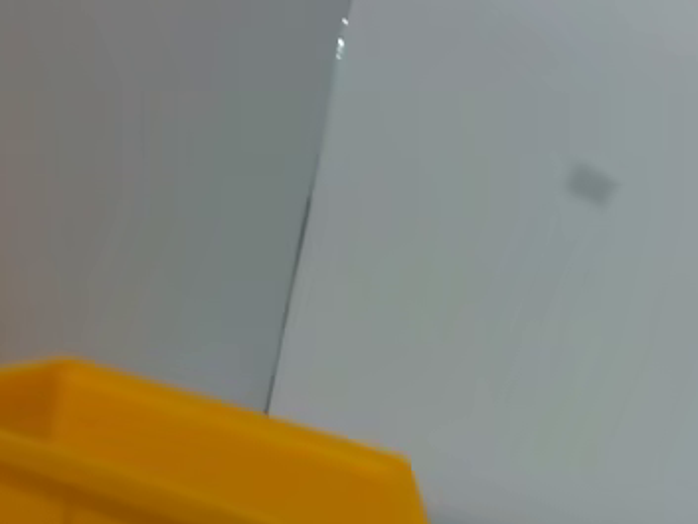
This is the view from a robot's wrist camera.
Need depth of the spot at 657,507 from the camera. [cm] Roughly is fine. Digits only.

82

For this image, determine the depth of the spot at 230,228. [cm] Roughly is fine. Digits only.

78

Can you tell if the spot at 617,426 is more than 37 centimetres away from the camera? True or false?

True.

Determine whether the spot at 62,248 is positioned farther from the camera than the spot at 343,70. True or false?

False.

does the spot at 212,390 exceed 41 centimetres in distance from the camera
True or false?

True.

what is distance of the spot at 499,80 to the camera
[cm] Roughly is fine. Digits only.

85

